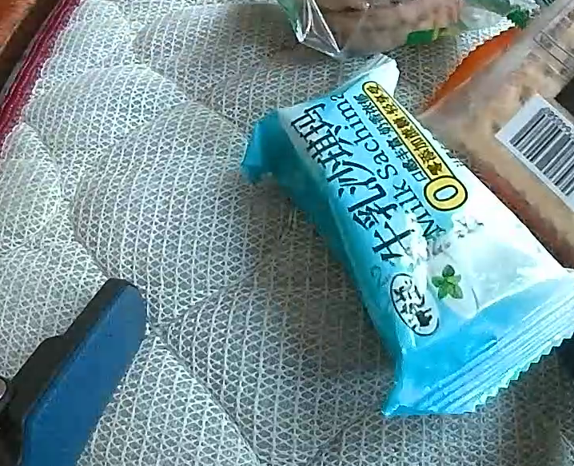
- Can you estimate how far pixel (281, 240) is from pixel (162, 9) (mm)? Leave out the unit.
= 108
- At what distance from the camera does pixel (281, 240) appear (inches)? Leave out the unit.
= 4.7
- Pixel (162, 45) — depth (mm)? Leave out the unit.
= 159
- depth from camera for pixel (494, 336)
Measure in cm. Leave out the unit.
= 8.0
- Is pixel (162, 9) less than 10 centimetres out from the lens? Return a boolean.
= False
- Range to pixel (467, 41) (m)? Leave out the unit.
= 0.144
